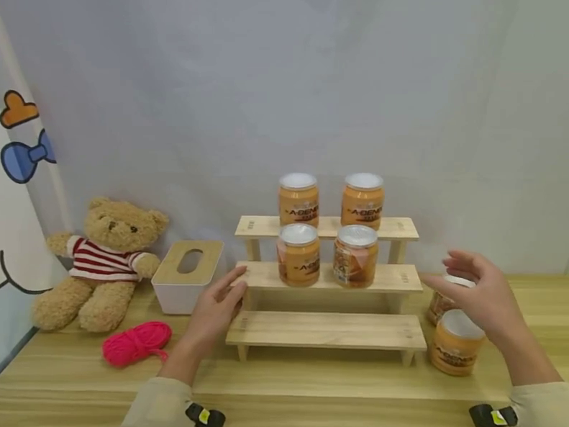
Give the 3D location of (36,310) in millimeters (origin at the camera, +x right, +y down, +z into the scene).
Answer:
(-404, 176, 610)

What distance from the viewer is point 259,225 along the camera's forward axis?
62.3 centimetres

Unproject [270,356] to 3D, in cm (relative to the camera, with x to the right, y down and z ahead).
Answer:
(-2.1, 24.6, 56.4)

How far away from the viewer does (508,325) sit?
0.395 m

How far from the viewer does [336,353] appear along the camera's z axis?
22.02 inches

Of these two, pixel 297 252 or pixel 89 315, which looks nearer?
pixel 297 252

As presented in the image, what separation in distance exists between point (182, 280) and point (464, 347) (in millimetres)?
458

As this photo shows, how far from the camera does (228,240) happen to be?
772 millimetres

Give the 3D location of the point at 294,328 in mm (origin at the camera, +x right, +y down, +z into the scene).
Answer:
(16, 194, 550)

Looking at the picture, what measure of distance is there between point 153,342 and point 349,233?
1.178ft

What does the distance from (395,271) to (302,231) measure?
17.8cm

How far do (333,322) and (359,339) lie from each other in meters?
0.052

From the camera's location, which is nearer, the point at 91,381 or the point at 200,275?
the point at 91,381

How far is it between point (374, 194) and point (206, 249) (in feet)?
1.109

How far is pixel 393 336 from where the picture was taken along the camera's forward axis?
528 mm

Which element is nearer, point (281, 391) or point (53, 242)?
point (281, 391)

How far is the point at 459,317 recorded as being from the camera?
0.506m

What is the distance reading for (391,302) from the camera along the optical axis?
658 millimetres

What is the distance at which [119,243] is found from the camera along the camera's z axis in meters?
0.680

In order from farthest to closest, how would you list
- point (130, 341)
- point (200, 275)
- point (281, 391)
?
point (200, 275), point (130, 341), point (281, 391)

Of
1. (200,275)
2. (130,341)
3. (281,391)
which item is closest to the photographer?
(281,391)

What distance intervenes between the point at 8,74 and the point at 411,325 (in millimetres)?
780

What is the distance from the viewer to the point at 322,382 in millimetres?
521
